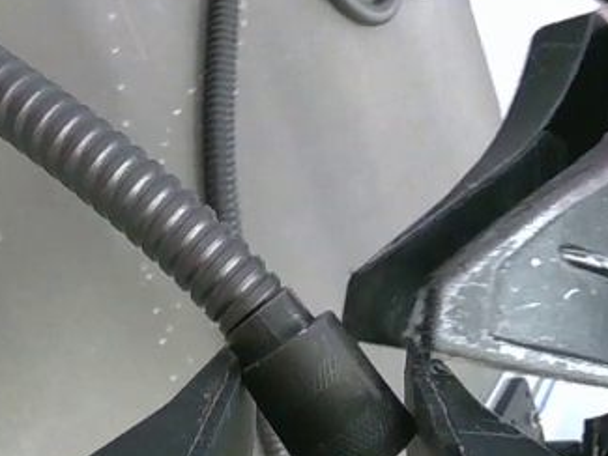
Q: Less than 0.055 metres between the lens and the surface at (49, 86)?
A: no
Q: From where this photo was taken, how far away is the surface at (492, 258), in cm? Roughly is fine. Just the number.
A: 13
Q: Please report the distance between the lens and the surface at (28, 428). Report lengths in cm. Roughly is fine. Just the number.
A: 25
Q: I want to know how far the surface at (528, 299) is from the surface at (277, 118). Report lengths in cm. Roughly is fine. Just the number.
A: 27
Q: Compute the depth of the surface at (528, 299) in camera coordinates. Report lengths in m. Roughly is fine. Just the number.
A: 0.14
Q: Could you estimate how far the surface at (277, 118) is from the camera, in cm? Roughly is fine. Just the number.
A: 39
